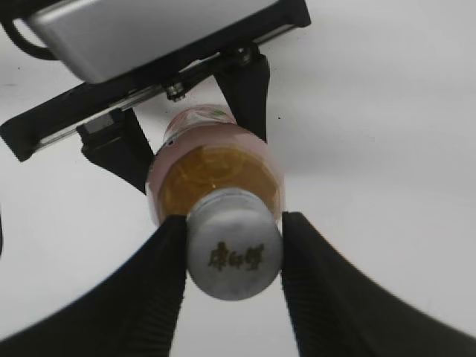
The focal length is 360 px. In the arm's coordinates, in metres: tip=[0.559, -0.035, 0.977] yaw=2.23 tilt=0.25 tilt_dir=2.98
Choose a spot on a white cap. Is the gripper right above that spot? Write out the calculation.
White cap: pixel (236, 253)
Spot straight below the gripper: (236, 241)
Error right in the image ≈ -0.004 m
Error up in the image ≈ 0.006 m (as if seen from straight overhead; perspective puts the point's pixel below the landing spot)
Image right, in the arm's axes = (cos(yaw), sin(yaw)) = (cos(2.23), sin(2.23)) = (-0.612, 0.790)
Image up, in the arm's axes = (-sin(yaw), cos(yaw)) = (-0.790, -0.612)
Move = error right × image right + error up × image up = -0.004 × (-0.612, 0.790) + 0.006 × (-0.790, -0.612) = (-0.002, -0.007) m
Target = tip + move = (0.559, -0.035) + (-0.002, -0.007) = (0.557, -0.042) m
Distance to move = √((-0.002)² + (-0.007)²) = 0.007 m
Lined up (within 0.02 m)? 0.007 < 0.02, so yes
